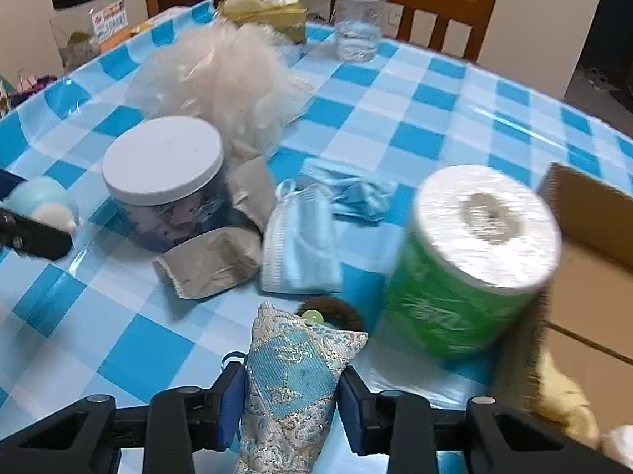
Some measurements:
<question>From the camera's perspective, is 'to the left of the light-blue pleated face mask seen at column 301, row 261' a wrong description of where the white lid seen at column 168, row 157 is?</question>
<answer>no</answer>
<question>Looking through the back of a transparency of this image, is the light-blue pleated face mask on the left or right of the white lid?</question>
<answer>left</answer>
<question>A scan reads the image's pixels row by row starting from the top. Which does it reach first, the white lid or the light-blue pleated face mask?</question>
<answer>the white lid</answer>
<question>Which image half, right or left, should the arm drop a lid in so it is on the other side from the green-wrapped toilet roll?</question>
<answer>left</answer>
